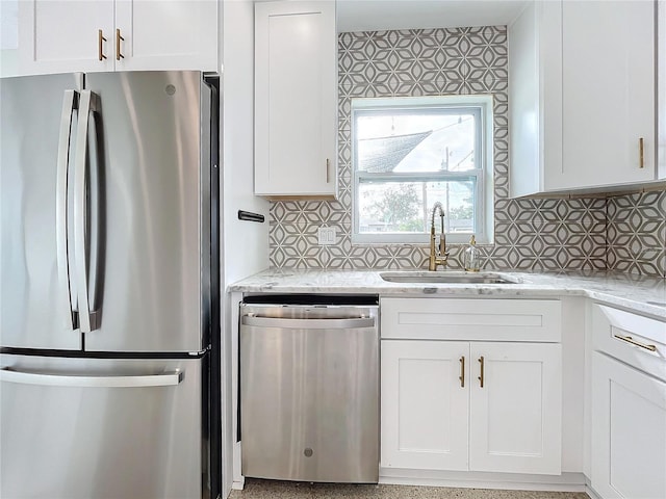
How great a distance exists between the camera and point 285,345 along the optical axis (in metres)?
1.47

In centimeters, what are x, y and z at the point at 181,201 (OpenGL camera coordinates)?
(-57, 18, -132)

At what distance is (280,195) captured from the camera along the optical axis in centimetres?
197

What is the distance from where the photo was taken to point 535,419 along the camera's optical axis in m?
1.47

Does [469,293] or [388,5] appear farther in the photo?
[388,5]

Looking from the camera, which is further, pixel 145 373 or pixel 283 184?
pixel 283 184

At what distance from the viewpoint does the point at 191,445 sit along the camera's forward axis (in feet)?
4.40

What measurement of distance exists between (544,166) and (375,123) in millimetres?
1055

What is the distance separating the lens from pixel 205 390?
4.52ft

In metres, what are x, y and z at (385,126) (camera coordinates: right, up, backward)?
(0.35, 0.81, -2.33)

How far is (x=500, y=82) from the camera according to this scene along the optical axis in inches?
85.0

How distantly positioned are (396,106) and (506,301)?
1.44 m

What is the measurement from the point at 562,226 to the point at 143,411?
2370 millimetres

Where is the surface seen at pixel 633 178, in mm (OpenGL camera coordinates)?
(1245, 296, -1460)

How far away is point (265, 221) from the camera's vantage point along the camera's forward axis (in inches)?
85.8

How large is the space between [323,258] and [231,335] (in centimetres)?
88

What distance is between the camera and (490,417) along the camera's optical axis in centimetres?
149

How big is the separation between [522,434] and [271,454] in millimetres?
1067

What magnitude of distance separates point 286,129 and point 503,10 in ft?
4.64

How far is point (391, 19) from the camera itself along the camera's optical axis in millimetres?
2072
